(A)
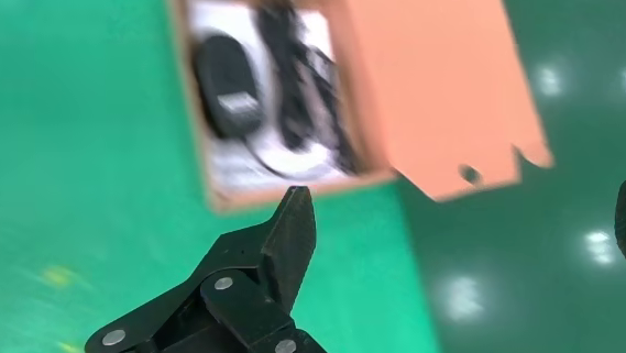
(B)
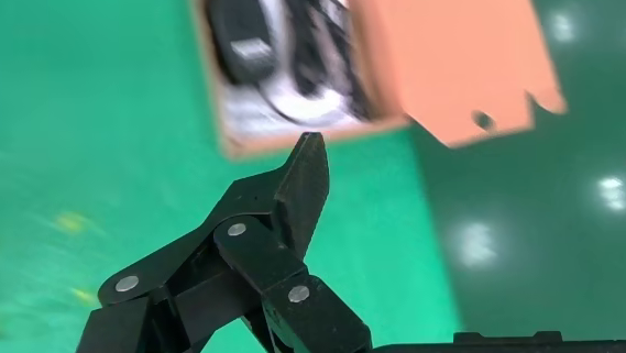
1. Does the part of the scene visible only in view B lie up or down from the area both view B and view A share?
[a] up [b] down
[b] down
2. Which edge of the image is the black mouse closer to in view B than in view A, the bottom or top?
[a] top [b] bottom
[a] top
